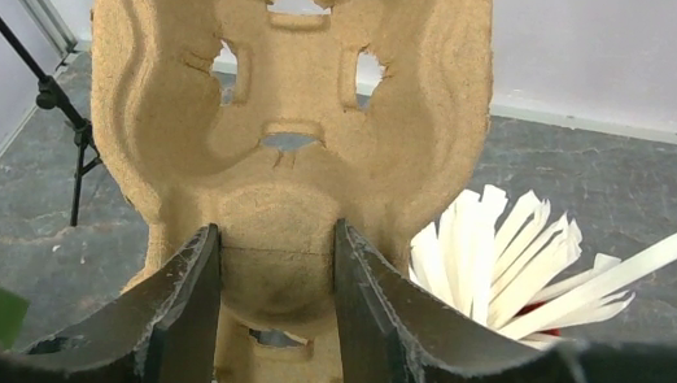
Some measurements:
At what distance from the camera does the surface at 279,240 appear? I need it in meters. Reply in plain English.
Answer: The camera is separated from the surface at 279,240 by 0.147 meters.
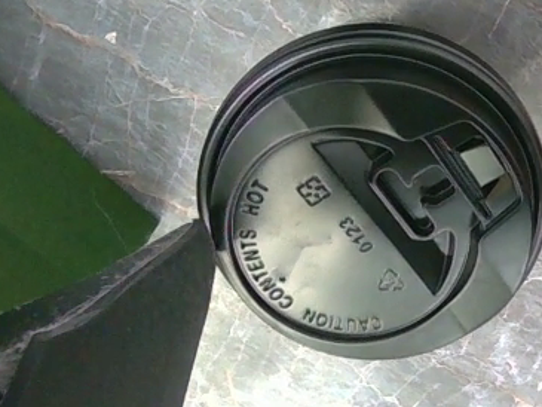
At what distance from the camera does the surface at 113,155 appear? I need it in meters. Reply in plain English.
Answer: The camera is separated from the surface at 113,155 by 0.279 meters.
